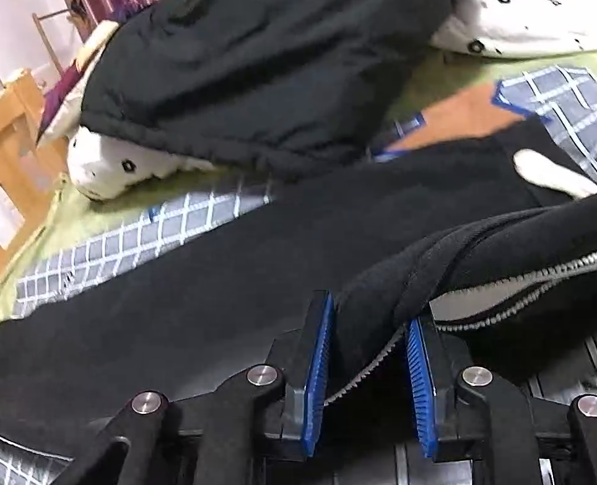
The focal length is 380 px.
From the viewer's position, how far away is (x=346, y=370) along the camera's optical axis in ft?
0.36

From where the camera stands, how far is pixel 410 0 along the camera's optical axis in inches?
13.68

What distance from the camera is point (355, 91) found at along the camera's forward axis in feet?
1.19

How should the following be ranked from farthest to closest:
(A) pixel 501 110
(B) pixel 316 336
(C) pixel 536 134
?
(A) pixel 501 110
(C) pixel 536 134
(B) pixel 316 336

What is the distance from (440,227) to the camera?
279 millimetres

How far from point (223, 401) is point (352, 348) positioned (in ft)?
0.15

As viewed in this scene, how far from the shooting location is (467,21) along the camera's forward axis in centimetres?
44.4

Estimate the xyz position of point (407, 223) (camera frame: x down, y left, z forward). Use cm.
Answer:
(-1.5, -8.8, 29.9)

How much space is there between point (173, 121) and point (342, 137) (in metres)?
0.22

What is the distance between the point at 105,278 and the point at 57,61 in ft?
6.70

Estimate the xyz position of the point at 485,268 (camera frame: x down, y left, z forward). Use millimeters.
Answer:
(8, -53, 101)

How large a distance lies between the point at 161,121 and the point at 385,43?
0.953 feet

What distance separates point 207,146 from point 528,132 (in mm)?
341

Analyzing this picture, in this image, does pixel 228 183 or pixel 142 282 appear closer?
pixel 142 282

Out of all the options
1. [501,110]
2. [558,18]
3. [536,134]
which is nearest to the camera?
[536,134]

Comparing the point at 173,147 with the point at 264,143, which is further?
the point at 173,147

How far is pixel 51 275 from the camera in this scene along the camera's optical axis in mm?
574

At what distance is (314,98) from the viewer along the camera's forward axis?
1.220 ft

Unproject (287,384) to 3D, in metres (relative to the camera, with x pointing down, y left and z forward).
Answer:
(0.032, 0.003, 0.082)

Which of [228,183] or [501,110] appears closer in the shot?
[501,110]

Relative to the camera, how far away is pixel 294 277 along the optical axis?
0.32 m

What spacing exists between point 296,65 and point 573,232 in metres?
0.35

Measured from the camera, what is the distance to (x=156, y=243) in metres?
0.48
